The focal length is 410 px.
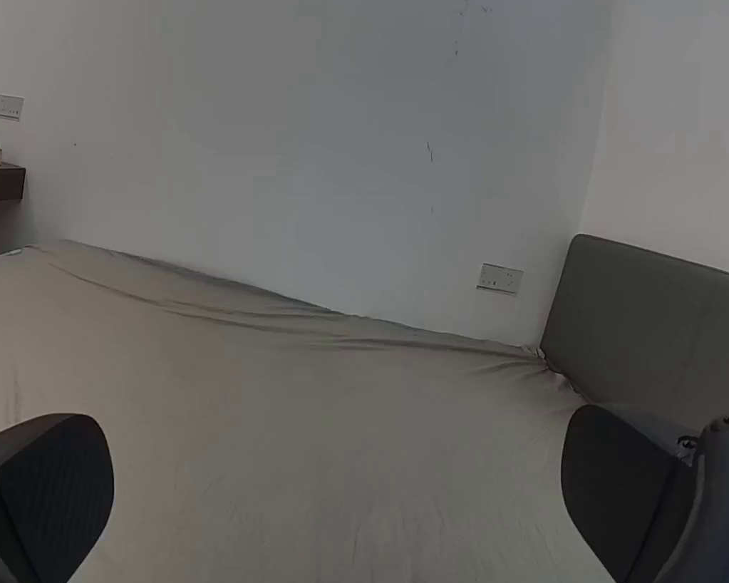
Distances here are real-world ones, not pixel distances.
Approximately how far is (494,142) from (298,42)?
2.668ft

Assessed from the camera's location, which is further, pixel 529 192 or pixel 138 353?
pixel 529 192

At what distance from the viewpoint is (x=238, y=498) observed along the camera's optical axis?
55.5 centimetres

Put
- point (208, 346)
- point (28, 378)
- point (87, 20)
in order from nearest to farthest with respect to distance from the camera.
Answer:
point (28, 378)
point (208, 346)
point (87, 20)

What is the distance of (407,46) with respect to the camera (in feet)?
4.190

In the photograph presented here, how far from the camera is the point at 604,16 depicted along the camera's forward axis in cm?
128.6

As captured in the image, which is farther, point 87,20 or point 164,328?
point 87,20

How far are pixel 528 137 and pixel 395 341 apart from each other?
0.913 m

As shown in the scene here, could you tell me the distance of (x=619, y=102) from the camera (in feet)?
4.193

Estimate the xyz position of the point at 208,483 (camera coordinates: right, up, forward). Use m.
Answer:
(-0.232, -0.306, 0.562)

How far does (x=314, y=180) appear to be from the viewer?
1386 millimetres

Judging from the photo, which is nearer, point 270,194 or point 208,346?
point 208,346

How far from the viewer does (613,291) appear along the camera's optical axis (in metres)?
1.186

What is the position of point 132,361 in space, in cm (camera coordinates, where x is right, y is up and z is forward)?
(-50.1, -17.1, 79.5)

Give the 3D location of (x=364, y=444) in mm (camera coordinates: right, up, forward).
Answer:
(3, -307, 785)

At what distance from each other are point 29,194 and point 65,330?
1.004 m

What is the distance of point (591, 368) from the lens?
4.029 feet

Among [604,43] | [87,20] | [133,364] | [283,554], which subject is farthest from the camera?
[604,43]

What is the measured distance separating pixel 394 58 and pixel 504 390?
1.180 metres

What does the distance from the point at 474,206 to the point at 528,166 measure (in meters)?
0.274

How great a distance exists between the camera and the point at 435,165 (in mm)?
1407

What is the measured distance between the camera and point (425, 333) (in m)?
1.510

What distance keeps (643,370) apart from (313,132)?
51.45 inches
